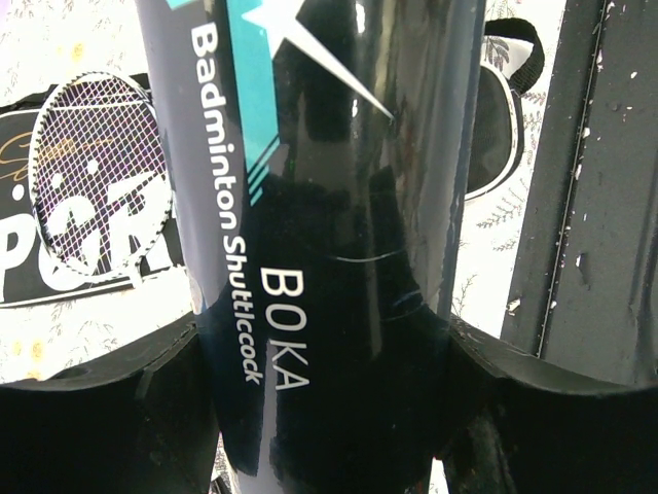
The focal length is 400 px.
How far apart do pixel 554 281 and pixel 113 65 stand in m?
0.497

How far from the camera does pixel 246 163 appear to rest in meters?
0.066

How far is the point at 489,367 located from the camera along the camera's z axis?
81 millimetres

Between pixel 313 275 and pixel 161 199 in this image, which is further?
pixel 161 199

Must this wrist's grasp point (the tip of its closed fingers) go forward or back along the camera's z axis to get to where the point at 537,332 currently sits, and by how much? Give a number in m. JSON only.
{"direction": "forward", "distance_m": 0.107}

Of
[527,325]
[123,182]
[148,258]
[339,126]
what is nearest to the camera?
[339,126]

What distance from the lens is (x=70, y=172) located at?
43.9 centimetres

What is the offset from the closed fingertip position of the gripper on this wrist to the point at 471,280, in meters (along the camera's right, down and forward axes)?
(0.099, 0.001, 0.127)

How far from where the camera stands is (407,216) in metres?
0.070

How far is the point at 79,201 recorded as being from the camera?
1.410 ft

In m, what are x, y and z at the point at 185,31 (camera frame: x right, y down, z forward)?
(-0.023, -0.034, 0.062)

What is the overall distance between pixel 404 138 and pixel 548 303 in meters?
0.236

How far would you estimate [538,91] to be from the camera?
272mm

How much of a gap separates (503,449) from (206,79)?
3.10 inches

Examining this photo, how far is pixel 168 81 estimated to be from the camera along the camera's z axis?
0.222 feet

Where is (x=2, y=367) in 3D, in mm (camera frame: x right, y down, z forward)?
(-389, 139, 471)

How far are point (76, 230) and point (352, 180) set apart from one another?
17.89 inches

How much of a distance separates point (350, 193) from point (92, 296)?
44.4cm

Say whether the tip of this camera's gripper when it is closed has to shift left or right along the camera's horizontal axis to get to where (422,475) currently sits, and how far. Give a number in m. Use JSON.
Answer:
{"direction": "right", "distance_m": 0.025}

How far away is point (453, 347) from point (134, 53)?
1.608 ft

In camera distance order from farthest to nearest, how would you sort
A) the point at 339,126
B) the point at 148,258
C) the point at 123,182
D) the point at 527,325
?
the point at 123,182
the point at 148,258
the point at 527,325
the point at 339,126

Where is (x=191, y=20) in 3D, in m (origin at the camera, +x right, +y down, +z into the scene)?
(-0.021, -0.035, 0.061)

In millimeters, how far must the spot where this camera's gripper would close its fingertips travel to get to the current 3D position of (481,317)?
162

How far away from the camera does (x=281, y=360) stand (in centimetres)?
7.7

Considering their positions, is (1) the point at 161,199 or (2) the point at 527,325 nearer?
(2) the point at 527,325

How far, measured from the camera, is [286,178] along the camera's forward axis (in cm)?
6.5
